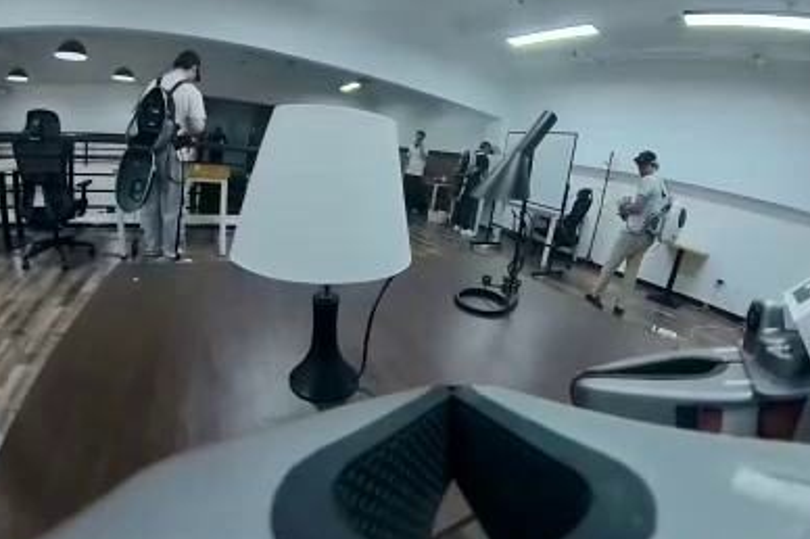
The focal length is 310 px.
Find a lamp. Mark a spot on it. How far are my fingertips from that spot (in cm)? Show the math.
Where the fingertips would meet: at (468, 378), depth ≈ 11.0 cm
Lamp: at (322, 197), depth ≈ 29.2 cm
Ahead = object depth - fingertip depth = 29.2 - 11.0 = 18.2 cm
Right of the fingertips ≈ -12.8 cm
Down from the fingertips ≈ -8.8 cm
Distance = sqrt(ahead^2 + right^2 + down^2) = sqrt(18.2^2 + (-12.8)^2 + (-8.8)^2) = 23.9 cm
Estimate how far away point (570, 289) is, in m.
3.18
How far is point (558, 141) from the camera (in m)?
3.31
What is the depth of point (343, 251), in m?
0.30
